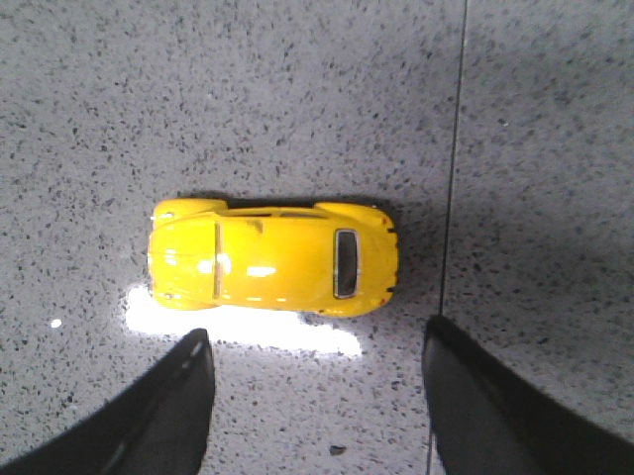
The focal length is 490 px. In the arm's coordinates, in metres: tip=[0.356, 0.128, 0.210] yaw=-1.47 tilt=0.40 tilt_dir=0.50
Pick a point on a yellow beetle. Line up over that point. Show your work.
Yellow beetle: at (324, 259)
Where the gripper would land: (356, 309)
Error right in the image ≈ -0.011 m
Error up in the image ≈ 0.020 m
Image right, in the arm's axes = (cos(yaw), sin(yaw)) = (cos(-1.47), sin(-1.47)) = (0.101, -0.995)
Image up, in the arm's axes = (-sin(yaw), cos(yaw)) = (0.995, 0.101)
Move = error right × image right + error up × image up = -0.011 × (0.101, -0.995) + 0.020 × (0.995, 0.101) = (0.019, 0.013) m
Goal = tip + move = (0.356, 0.128) + (0.019, 0.013) = (0.375, 0.141) m
Distance to move = √(0.019² + 0.013²) = 0.023 m
Lined up already (within 0.02 m)? 0.023 ≥ 0.02, so no
